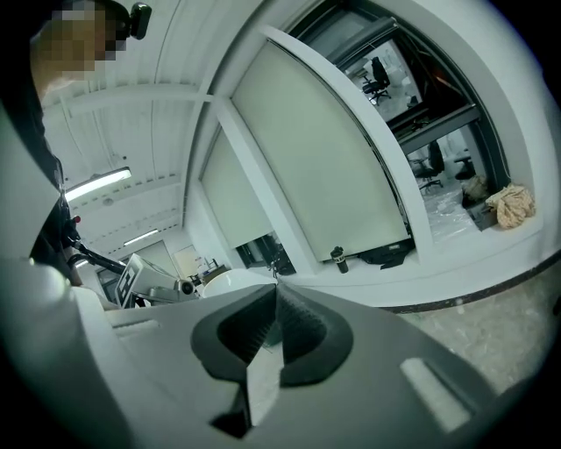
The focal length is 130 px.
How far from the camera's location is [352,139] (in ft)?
2.116

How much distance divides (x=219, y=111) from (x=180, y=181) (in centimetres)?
172.1

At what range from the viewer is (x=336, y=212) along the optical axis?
2.804 feet

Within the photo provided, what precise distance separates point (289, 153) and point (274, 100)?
46.9 cm

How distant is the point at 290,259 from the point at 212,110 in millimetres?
1844

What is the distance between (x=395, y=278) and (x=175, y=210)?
178.35 inches

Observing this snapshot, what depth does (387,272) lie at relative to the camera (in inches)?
24.30

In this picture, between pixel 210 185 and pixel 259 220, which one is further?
pixel 210 185

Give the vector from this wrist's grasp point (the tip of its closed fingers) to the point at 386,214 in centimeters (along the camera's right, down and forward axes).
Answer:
(64.2, -9.9, 56.1)

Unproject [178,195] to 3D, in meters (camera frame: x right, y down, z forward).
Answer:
(-2.429, -0.643, 2.650)

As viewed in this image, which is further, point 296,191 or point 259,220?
point 259,220

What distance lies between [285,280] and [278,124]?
1380 mm

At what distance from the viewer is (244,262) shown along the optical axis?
225.9cm

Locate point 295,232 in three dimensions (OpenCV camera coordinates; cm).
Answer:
(12.1, 8.4, 102.9)

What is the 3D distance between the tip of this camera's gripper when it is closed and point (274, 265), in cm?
128.7

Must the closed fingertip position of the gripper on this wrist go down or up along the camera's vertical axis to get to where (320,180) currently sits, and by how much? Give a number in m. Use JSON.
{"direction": "up", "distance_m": 0.338}

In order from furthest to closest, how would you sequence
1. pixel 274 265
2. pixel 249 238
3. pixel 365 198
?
pixel 249 238 → pixel 274 265 → pixel 365 198

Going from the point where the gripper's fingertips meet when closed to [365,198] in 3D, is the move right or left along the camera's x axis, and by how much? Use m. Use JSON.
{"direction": "right", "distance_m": 0.523}

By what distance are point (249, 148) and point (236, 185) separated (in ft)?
1.991

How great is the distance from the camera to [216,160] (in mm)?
1651

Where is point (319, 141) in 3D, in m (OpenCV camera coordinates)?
(0.254, -0.524, 0.762)

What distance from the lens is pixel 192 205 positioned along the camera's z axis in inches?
102.72

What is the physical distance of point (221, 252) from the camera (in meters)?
2.243

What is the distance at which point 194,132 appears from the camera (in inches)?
53.00

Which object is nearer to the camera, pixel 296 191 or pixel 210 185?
pixel 296 191

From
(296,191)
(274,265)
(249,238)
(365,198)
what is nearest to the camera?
(365,198)

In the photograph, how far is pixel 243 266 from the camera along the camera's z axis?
7.358 ft
